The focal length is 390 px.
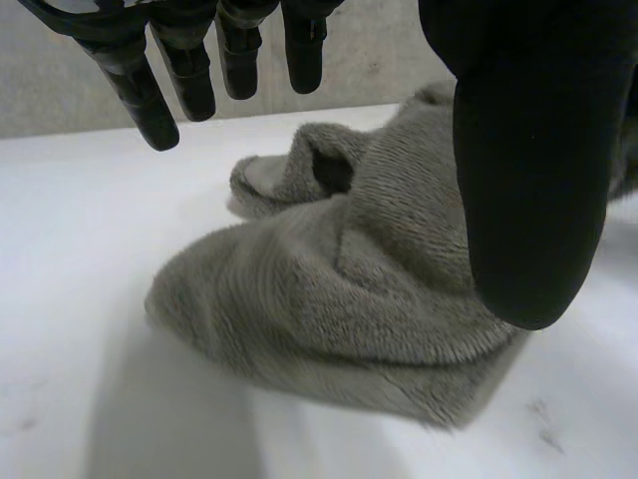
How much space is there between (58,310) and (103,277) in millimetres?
37

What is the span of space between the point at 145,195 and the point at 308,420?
30.5 centimetres

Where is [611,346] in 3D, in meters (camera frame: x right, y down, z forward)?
(0.184, 0.066, 0.245)

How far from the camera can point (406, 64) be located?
77.2cm

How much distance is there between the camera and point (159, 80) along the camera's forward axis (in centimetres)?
63.9

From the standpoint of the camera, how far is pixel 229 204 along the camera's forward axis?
14.81 inches

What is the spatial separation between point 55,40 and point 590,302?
2.430ft

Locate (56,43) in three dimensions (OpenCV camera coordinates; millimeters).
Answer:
(-392, -297, 577)

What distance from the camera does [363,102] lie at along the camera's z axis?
77.8 centimetres

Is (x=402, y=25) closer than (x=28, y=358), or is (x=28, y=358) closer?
(x=28, y=358)

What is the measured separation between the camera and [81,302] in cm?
24.8

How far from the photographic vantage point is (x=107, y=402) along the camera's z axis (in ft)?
0.606

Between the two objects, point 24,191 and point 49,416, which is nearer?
point 49,416

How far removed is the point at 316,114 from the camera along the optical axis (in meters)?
0.723

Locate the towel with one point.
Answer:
(328, 300)

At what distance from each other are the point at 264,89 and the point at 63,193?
410 millimetres

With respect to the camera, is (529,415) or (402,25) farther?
(402,25)

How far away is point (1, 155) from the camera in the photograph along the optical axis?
0.534m
